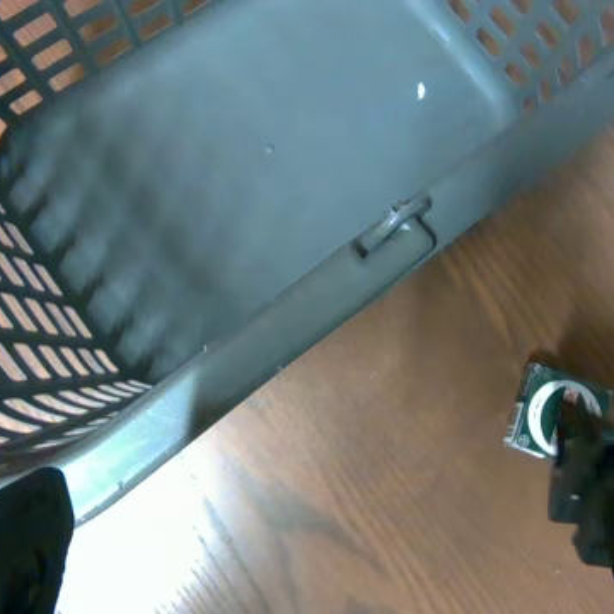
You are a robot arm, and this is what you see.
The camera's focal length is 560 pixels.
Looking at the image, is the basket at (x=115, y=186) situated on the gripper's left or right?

Pretty sure it's left.

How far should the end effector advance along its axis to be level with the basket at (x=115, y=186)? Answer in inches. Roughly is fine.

14 inches.

